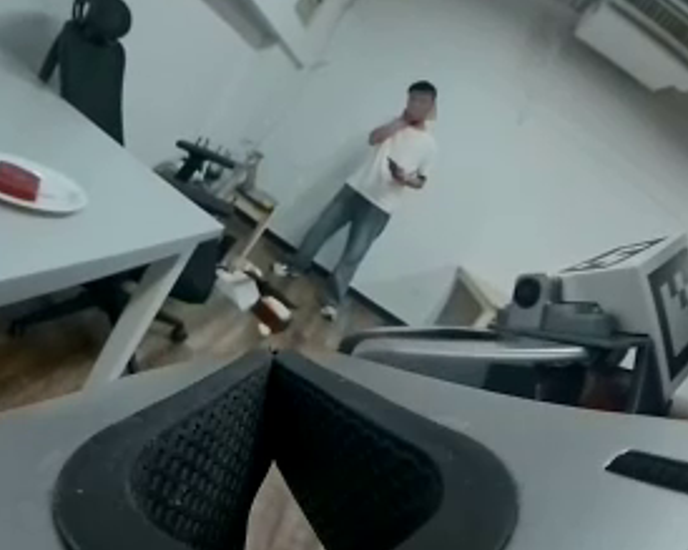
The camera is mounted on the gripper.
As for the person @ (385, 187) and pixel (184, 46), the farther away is the person @ (385, 187).
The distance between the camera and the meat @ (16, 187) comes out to 0.34 m.
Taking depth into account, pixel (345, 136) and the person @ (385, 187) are 0.62 m apart.
